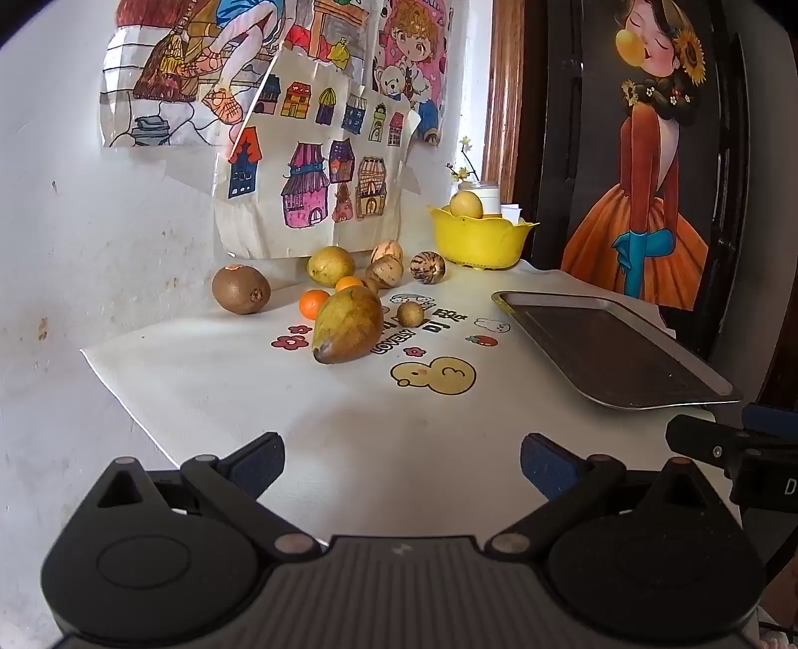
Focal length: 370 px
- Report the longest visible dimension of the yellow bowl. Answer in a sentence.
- The longest visible dimension of the yellow bowl is 16.5cm.
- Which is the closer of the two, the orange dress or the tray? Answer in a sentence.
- In the depth comparison of the orange dress and the tray, the closer one is the tray.
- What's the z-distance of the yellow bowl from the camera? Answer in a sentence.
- From the lens, the yellow bowl is about 62.4cm away.
